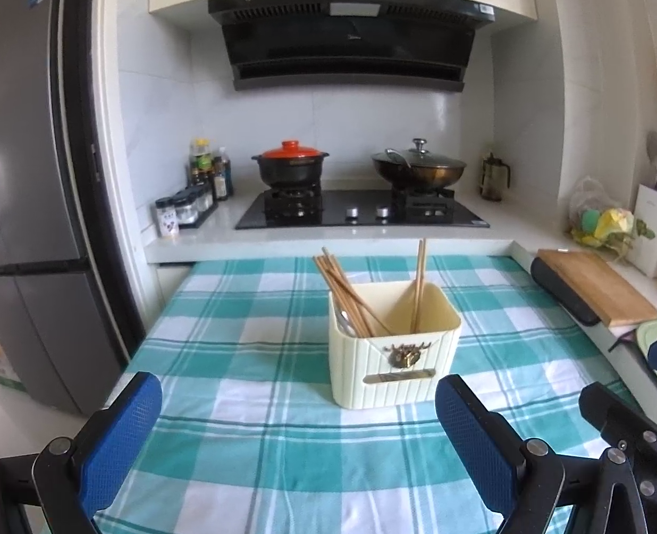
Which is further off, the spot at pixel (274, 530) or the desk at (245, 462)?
the desk at (245, 462)
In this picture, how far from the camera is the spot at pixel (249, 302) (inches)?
approximately 26.1 in
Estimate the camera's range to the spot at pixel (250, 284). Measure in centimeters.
approximately 72.9 cm
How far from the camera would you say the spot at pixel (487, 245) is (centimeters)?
approximately 83.2 cm
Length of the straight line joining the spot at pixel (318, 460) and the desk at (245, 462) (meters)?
approximately 0.088 m
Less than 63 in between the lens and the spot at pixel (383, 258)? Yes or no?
yes
